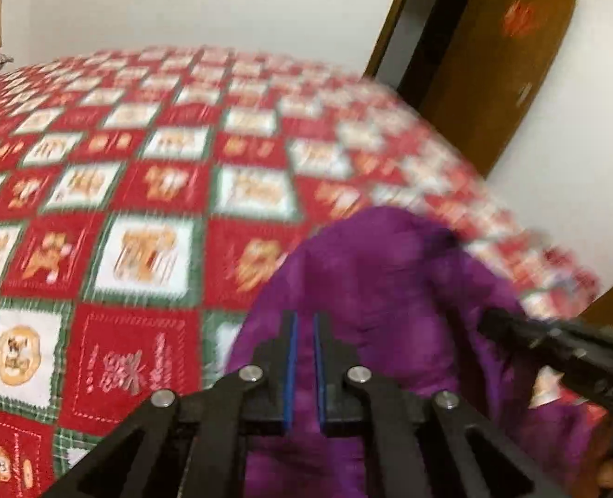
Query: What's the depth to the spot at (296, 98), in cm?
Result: 47cm
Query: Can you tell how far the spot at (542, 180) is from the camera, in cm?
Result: 124cm
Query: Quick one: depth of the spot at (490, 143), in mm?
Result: 1523mm
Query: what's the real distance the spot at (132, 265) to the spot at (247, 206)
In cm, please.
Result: 11cm
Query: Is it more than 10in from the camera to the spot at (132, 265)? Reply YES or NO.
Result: NO
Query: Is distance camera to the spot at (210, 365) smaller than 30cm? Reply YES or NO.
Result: YES
